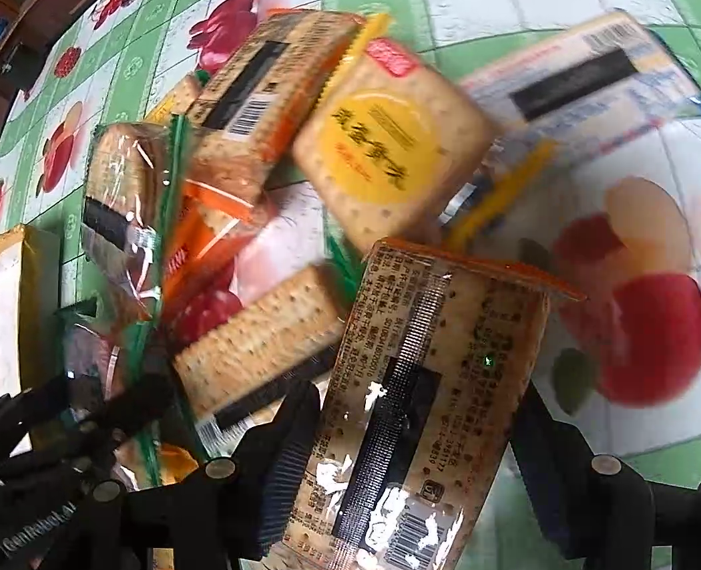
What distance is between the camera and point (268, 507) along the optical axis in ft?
0.246

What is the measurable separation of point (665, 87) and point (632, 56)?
0.069 feet

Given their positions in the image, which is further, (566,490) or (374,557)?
(374,557)

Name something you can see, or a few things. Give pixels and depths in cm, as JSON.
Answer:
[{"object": "yellow-labelled square packet", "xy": [391, 149], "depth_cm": 13.2}, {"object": "orange-edged rectangular cracker packet", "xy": [425, 422], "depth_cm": 9.8}, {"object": "pale blue-white packet", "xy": [579, 82], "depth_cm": 13.4}]

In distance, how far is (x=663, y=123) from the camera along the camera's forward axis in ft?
0.410

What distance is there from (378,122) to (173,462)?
17.5cm

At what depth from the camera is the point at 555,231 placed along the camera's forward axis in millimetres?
139

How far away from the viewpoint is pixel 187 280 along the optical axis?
0.176m

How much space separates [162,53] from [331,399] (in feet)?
0.918

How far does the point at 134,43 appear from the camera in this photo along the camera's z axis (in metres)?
0.270

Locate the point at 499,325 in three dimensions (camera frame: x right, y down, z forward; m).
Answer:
(0.036, 0.010, 0.095)

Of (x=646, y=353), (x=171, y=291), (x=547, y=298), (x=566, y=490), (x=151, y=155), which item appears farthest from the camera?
(x=171, y=291)

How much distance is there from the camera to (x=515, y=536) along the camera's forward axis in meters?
0.129

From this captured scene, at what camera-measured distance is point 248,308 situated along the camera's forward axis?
0.162 meters

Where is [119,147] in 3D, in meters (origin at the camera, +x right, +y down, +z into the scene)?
(-0.106, -0.060, 0.157)

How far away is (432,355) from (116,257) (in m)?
0.140

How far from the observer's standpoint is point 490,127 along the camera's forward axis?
0.122 metres

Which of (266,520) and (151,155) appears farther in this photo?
(151,155)
